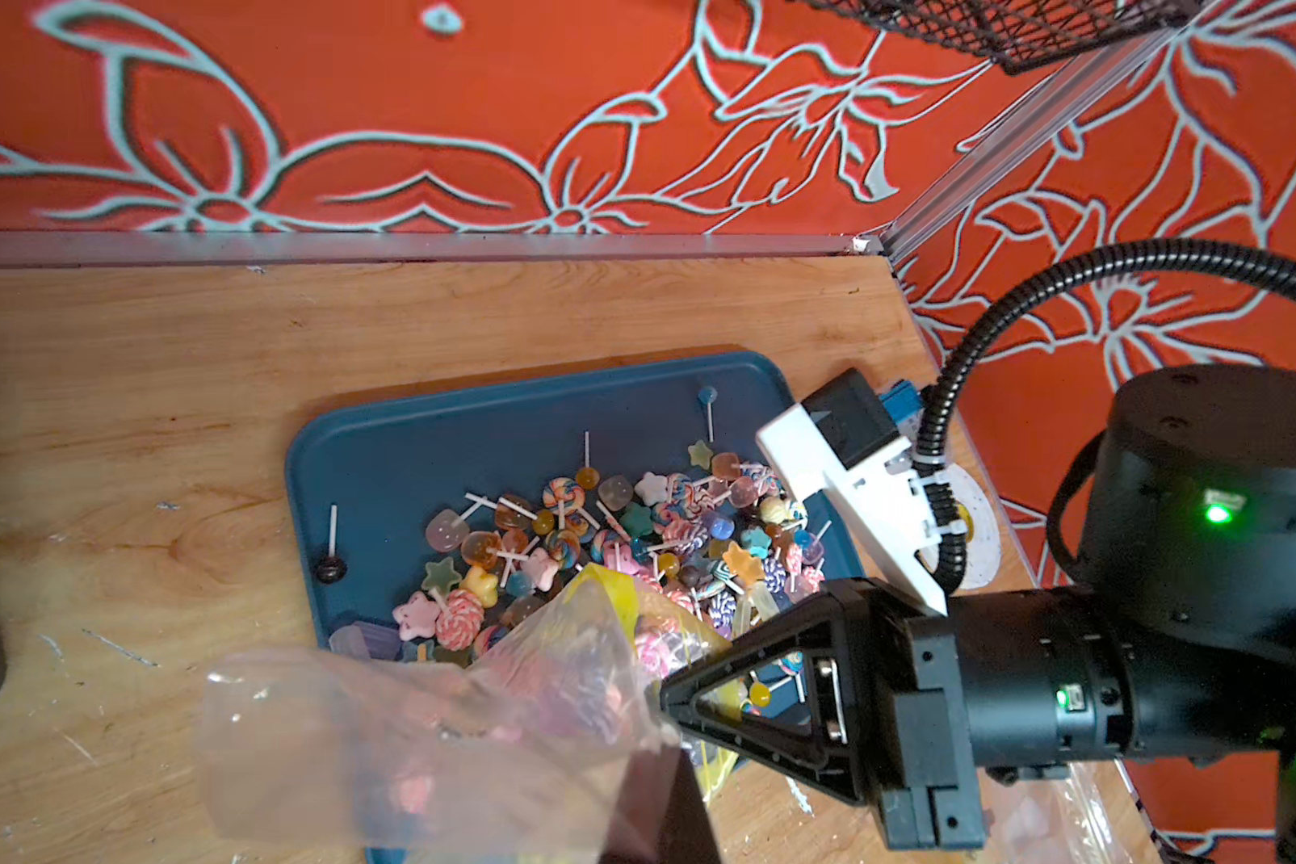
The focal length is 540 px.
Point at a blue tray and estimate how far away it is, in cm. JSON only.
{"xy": [392, 459], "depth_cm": 32.7}
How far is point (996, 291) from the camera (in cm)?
63.5
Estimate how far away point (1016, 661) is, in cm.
18.5
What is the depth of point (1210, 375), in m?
0.18
